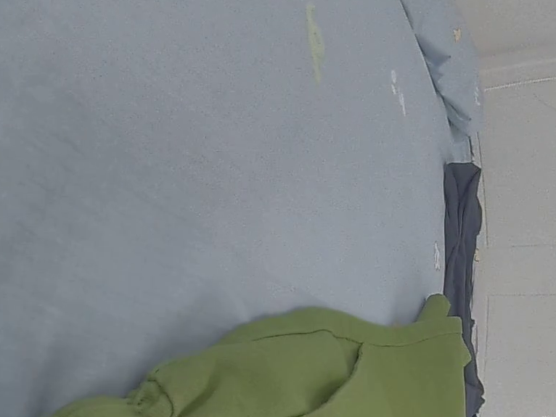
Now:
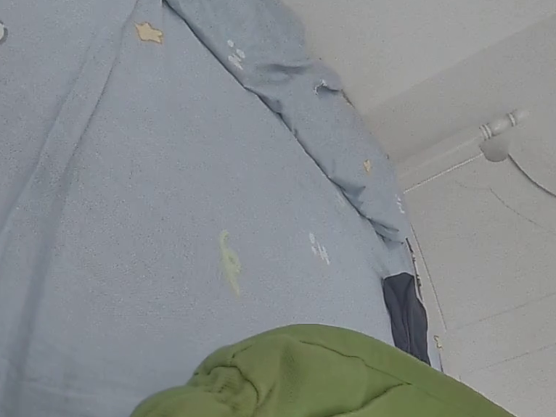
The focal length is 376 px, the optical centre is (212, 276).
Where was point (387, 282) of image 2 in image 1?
[449, 168]
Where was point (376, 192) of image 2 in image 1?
[458, 69]
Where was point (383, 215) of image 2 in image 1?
[459, 98]
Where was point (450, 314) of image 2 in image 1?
[495, 230]
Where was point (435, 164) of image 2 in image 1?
[518, 71]
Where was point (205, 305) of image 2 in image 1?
[272, 69]
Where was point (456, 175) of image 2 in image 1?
[538, 89]
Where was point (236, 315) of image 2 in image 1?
[308, 103]
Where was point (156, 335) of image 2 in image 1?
[201, 67]
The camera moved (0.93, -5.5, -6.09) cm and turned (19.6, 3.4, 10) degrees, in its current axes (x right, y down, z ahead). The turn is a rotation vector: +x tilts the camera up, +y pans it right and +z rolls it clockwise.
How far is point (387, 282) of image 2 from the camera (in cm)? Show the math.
Same point in image 1: (449, 168)
Lens distortion: too large to triangulate
Estimated depth ≈ 66.3 cm
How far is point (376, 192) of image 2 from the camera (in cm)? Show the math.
Same point in image 1: (458, 69)
Lens distortion: too large to triangulate
Estimated depth ≈ 72.7 cm
